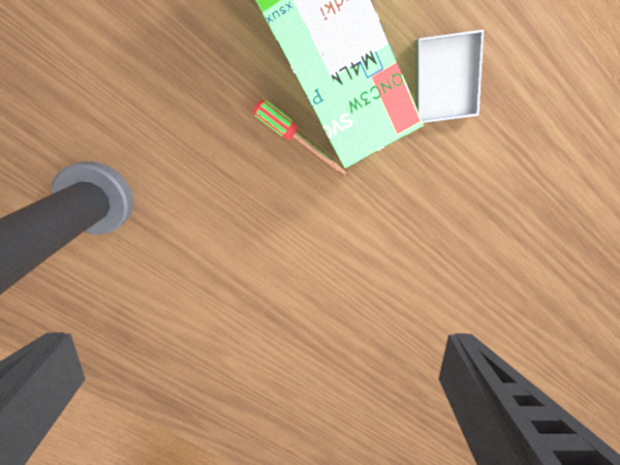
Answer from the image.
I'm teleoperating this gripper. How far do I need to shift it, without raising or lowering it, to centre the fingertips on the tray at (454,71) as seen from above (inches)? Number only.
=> 7.4
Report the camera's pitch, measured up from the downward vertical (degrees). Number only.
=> 23
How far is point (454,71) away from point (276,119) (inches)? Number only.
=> 8.1
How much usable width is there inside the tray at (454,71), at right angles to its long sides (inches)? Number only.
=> 2.5
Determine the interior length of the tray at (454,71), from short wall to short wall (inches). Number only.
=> 3.2
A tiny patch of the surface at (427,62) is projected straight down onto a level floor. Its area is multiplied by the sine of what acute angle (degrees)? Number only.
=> 90
